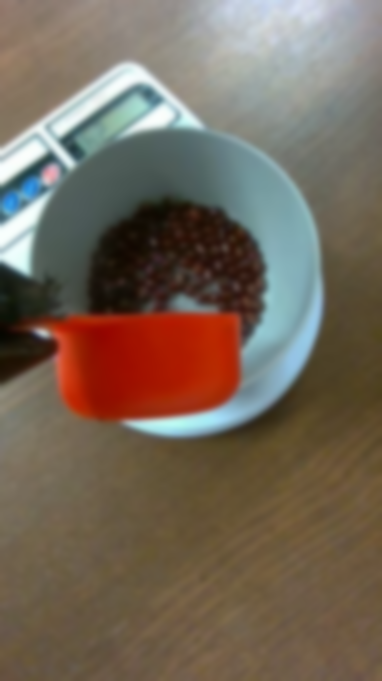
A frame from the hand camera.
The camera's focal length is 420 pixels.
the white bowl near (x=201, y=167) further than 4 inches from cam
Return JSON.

{"estimate": true}

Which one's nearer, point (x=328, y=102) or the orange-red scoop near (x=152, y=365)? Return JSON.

{"estimate": "orange-red scoop near (x=152, y=365)"}

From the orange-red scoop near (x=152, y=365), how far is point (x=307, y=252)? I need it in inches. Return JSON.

{"estimate_in": 4.1}

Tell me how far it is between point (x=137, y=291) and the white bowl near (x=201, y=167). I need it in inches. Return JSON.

{"estimate_in": 2.7}

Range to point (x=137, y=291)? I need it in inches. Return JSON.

{"estimate_in": 8.4}

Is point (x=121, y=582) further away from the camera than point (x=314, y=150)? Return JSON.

{"estimate": false}

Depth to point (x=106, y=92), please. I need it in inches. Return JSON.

{"estimate_in": 10.3}

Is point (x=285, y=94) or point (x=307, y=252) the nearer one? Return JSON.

{"estimate": "point (x=307, y=252)"}

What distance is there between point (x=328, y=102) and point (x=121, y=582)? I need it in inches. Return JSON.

{"estimate_in": 12.8}

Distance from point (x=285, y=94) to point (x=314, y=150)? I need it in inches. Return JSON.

{"estimate_in": 1.8}

